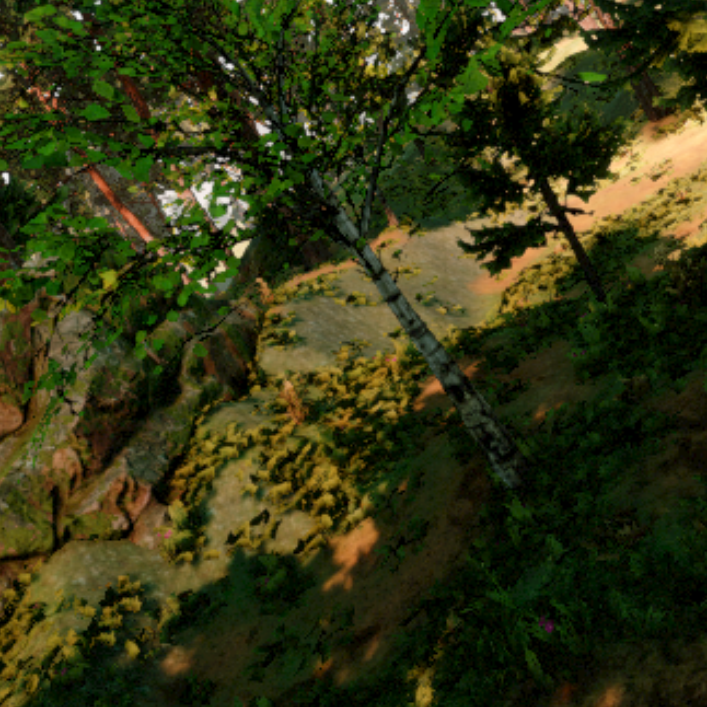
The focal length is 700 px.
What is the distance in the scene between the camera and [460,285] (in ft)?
63.1

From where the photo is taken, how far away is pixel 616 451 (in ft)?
21.3

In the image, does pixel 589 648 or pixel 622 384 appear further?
pixel 622 384

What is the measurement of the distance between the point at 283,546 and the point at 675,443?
5.75m

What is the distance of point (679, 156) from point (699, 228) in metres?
5.97

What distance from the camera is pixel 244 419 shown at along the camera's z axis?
1270 centimetres

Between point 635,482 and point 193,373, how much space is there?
949 cm

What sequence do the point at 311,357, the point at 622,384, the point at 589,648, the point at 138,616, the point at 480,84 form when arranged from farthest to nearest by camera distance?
the point at 311,357 > the point at 138,616 > the point at 622,384 > the point at 589,648 > the point at 480,84

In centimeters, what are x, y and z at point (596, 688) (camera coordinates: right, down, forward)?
(151, 199, 462)

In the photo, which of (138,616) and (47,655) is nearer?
(47,655)

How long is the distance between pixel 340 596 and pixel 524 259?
1337cm

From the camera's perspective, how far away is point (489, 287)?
18.9 meters

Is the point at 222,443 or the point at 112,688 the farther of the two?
the point at 222,443

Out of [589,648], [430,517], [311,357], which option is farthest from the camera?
[311,357]

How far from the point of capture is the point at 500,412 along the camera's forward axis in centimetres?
979

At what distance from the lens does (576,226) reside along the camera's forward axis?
1963 centimetres

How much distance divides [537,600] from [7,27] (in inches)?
2004

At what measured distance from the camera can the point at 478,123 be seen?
1195 cm

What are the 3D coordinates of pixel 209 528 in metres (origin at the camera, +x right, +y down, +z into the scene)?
(-2.03, 2.41, 10.91)

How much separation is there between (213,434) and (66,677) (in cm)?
419

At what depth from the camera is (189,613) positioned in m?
9.96

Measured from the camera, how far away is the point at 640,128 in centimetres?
2362

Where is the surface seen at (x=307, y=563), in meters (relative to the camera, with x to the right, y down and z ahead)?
(-0.54, 2.60, 9.72)
